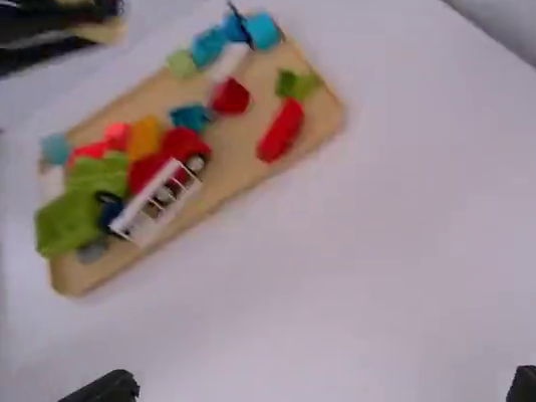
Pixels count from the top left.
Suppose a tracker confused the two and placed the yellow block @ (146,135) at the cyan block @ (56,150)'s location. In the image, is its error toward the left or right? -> left
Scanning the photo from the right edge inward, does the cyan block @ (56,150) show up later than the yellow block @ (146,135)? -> yes
